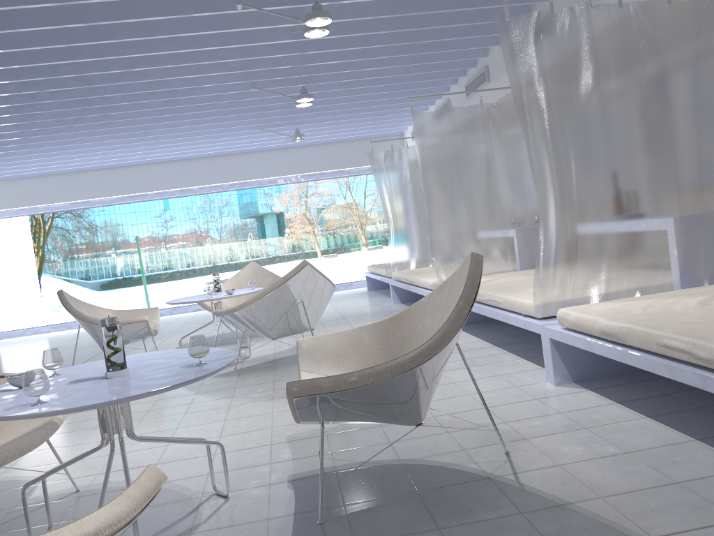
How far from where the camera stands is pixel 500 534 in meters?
1.72

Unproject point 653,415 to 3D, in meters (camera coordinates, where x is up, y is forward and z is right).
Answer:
(-0.59, 2.49, 1.19)

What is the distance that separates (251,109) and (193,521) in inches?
230

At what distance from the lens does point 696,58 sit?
3.22 metres

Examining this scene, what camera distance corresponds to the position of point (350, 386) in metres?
1.80

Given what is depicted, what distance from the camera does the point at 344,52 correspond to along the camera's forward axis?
5585 mm

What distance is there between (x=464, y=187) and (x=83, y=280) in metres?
8.61

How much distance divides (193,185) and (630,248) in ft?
26.0

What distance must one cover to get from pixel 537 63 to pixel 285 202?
9107mm

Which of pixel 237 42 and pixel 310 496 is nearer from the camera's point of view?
pixel 310 496

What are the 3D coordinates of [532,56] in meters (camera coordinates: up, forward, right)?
(1.04, 3.05, 0.87)

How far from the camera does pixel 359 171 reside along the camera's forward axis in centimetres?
1037

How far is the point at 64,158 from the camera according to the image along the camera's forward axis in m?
8.63

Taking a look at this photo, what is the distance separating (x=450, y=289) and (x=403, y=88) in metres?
5.19

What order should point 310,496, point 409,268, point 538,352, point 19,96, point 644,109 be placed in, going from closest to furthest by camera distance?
1. point 310,496
2. point 644,109
3. point 538,352
4. point 19,96
5. point 409,268

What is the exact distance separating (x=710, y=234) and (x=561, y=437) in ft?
5.31

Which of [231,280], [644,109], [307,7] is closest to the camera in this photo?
[644,109]

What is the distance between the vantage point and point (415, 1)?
459 centimetres

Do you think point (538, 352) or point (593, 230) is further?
point (538, 352)

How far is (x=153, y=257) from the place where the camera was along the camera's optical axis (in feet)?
38.0

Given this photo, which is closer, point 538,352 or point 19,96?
point 538,352

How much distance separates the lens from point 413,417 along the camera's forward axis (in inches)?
80.1

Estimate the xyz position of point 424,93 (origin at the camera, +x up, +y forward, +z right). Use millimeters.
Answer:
(2099, 7460, 820)
